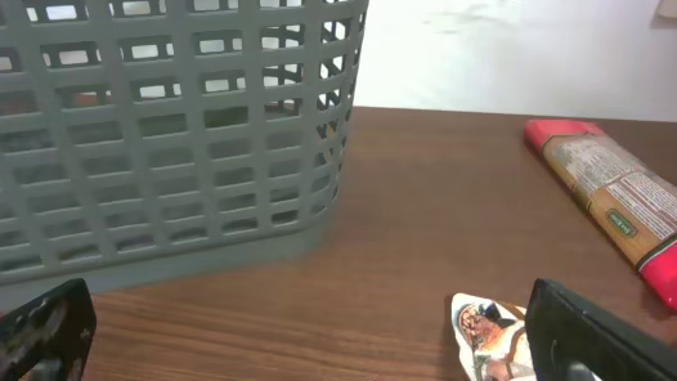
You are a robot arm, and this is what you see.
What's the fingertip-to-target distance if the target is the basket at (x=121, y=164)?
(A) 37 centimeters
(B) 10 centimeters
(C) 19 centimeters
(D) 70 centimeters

C

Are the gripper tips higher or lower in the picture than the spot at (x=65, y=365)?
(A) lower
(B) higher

B

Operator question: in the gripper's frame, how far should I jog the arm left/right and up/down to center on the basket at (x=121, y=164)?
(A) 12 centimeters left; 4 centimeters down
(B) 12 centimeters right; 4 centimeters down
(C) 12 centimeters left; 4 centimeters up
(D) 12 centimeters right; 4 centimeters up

A

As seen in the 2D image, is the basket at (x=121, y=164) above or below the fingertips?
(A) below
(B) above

B

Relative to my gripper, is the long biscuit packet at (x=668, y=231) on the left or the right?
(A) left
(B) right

B

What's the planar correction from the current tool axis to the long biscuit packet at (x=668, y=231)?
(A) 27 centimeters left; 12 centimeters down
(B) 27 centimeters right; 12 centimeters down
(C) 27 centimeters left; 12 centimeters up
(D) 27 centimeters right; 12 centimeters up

B

